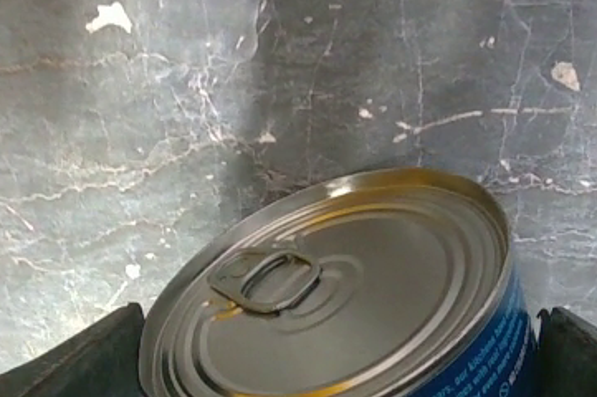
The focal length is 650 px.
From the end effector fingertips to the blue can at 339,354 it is 2.8 centimetres.
